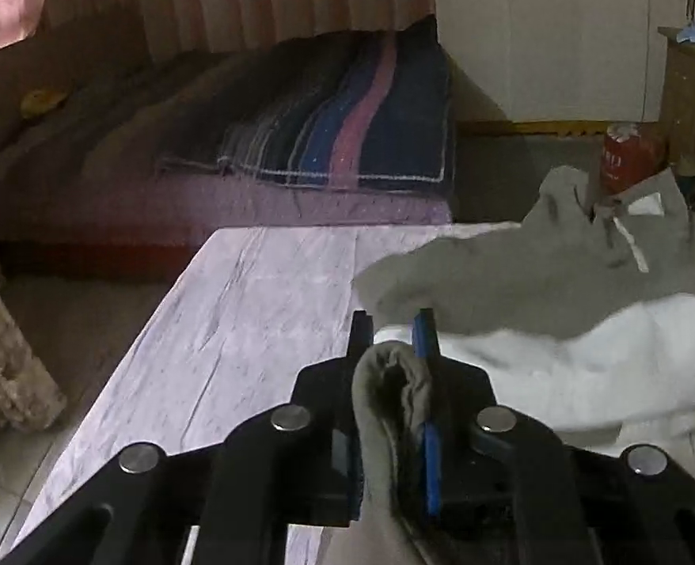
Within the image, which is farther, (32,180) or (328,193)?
(32,180)

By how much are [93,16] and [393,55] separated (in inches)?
82.95

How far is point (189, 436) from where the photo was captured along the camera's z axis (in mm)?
386

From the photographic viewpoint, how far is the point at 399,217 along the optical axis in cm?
139.0

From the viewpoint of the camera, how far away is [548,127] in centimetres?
251.7

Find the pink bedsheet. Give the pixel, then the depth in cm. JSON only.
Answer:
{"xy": [247, 301], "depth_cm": 52.3}

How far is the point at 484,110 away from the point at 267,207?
1.640m

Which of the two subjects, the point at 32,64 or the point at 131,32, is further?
the point at 131,32

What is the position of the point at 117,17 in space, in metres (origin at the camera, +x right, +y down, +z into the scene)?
(-1.697, -1.802, 2.831)

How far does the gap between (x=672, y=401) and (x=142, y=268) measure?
5.845ft

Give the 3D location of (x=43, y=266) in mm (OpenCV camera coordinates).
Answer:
(-1357, -19, 1877)

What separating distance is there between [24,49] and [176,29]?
4.203ft

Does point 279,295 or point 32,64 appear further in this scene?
point 32,64

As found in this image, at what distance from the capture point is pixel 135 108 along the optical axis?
2019mm

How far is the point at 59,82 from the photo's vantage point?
2411 millimetres

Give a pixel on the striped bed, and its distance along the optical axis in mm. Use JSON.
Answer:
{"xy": [326, 119], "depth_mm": 1537}

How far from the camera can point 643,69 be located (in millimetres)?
2181

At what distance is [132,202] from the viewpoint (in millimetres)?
1553

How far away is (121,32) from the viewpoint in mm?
2895
